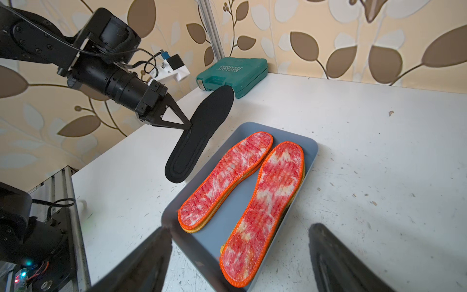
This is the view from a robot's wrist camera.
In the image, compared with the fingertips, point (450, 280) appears lower.
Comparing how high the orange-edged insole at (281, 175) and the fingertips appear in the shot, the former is higher.
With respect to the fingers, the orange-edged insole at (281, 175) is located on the right.
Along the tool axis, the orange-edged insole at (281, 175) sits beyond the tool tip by 17cm.
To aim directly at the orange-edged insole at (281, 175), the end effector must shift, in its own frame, down.
